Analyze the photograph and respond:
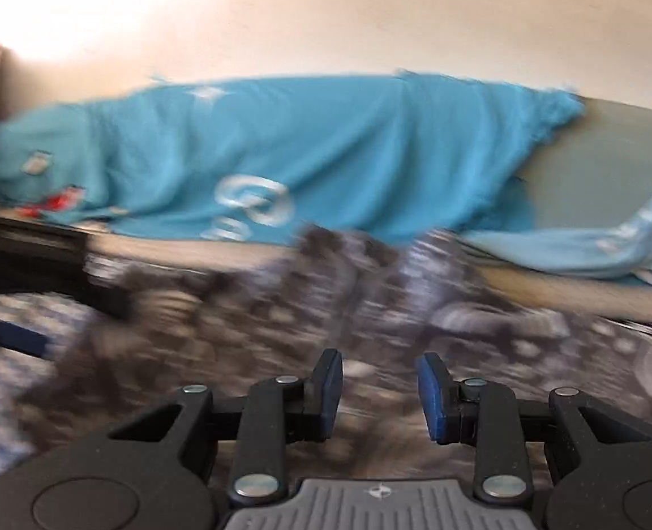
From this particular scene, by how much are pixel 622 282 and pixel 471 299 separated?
0.469 feet

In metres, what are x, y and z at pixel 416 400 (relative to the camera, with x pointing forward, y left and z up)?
(0.213, -0.047, -0.072)

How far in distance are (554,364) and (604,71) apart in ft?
1.02

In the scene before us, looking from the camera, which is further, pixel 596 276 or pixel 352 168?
pixel 352 168

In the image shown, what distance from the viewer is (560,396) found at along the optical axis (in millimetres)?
81

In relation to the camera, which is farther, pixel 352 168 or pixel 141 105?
pixel 141 105

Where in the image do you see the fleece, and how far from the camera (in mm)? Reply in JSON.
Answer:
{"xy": [518, 339], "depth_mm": 241}

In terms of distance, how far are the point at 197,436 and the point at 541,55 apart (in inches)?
17.03

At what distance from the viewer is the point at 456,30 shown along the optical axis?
1.200ft

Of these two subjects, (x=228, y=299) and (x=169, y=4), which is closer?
(x=228, y=299)

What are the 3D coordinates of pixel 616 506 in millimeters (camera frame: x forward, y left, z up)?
(42, -40, -35)

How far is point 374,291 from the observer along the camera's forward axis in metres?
0.30

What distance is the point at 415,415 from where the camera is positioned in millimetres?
201

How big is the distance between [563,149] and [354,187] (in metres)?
0.18

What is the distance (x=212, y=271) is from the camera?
1.027 feet

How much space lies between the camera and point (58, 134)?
0.50 metres

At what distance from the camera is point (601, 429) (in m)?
0.07

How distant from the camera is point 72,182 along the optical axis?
49.8 cm
